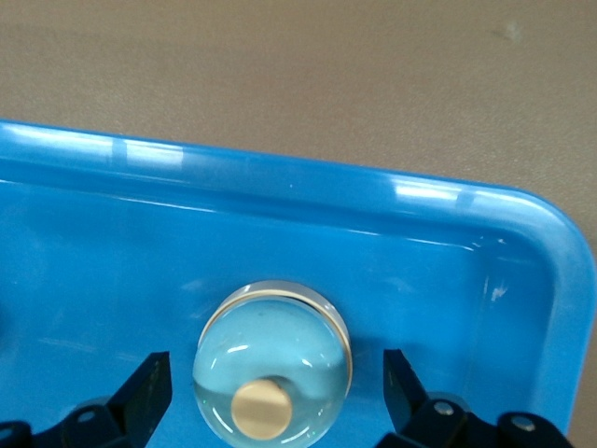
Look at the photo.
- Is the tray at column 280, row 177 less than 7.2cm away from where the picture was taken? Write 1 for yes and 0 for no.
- 0
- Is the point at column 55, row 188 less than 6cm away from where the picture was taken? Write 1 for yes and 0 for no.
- 0
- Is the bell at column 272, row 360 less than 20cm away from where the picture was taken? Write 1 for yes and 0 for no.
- 1
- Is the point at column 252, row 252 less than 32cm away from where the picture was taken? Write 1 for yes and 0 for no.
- 1
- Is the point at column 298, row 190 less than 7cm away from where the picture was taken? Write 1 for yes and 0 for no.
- 0
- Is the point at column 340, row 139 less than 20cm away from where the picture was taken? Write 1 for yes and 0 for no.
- 1
